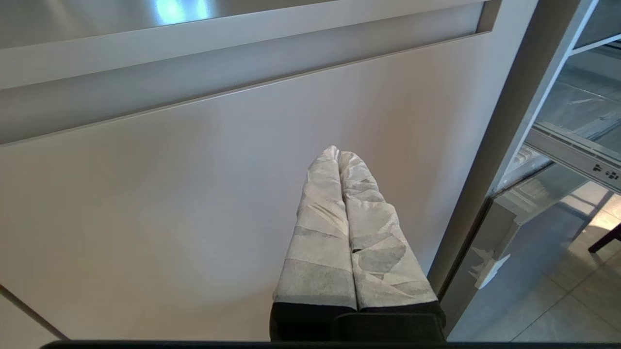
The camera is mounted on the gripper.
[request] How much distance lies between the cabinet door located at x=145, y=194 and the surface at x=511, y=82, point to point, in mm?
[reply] approximately 473 millimeters
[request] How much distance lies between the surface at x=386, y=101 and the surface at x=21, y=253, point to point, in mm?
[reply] approximately 319 millimeters
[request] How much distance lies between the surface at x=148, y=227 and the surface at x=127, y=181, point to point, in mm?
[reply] approximately 49 millimeters
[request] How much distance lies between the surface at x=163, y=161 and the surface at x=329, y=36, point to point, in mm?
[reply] approximately 158 millimeters
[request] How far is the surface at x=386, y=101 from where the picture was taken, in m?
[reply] approximately 0.317 meters
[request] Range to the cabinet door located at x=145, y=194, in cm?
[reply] approximately 23.7 centimeters
